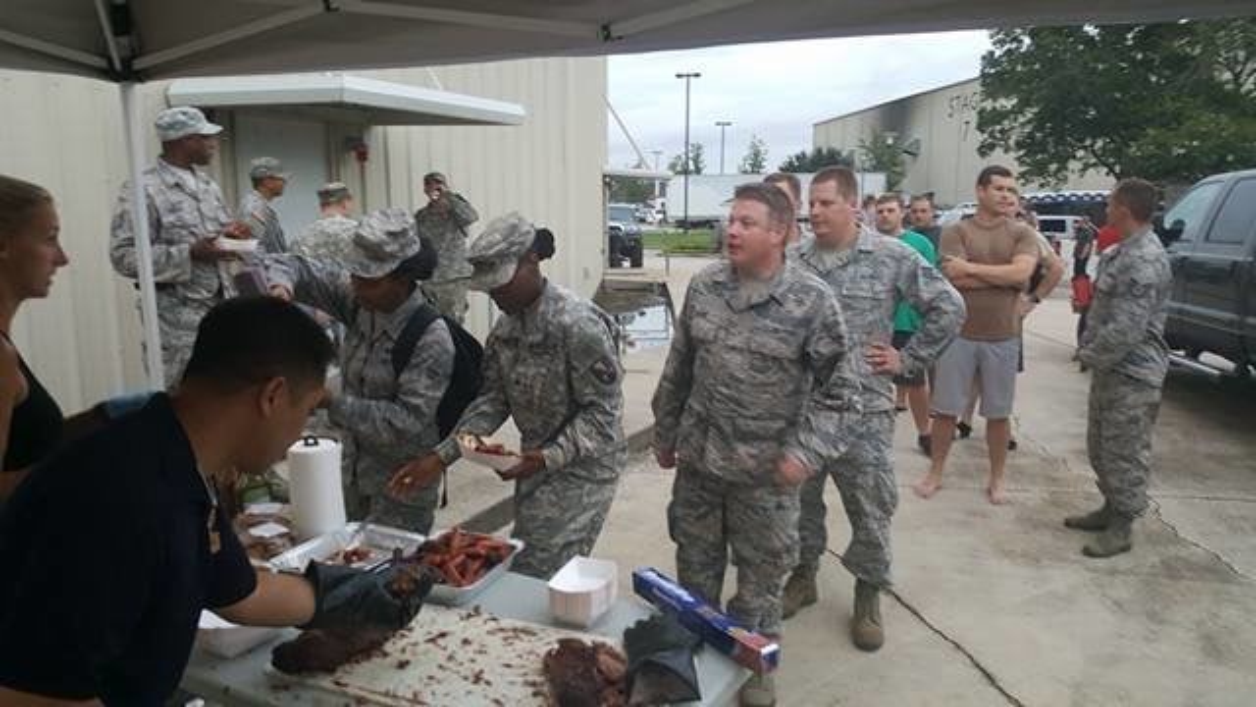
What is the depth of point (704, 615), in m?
1.955
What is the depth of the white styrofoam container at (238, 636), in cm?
192.6
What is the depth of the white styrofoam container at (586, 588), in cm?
208.2
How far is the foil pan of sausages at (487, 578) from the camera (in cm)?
214.3
